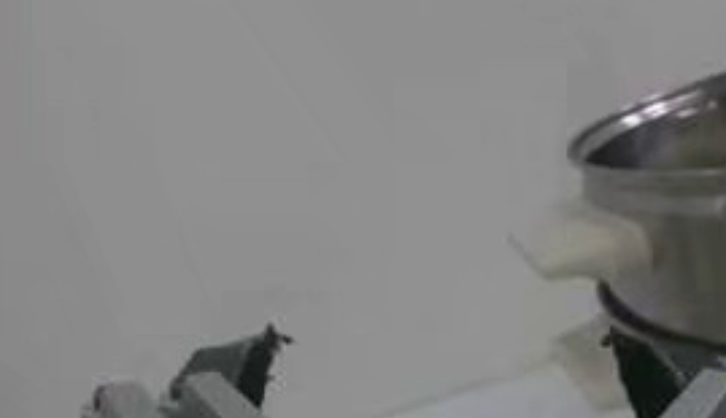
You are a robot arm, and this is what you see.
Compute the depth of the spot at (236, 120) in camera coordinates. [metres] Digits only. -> 0.664
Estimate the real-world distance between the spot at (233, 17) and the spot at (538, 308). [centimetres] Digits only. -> 33.1
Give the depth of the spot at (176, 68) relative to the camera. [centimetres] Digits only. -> 65.1
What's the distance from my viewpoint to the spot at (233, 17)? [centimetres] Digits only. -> 65.1
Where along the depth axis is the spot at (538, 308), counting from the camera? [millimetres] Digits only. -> 722
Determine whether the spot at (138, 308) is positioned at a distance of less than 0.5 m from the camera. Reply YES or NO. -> NO
